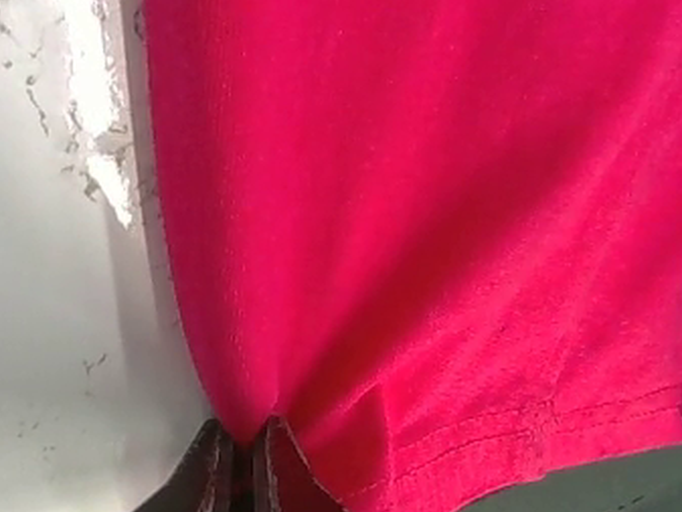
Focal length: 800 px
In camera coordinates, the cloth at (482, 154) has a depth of 14.6 cm.
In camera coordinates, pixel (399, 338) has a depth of 14.9 cm.
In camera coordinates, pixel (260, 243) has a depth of 12.3 cm.
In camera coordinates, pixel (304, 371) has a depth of 14.2 cm.
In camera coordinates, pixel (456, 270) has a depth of 15.0 cm.
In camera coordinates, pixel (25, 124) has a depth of 10.2 cm.
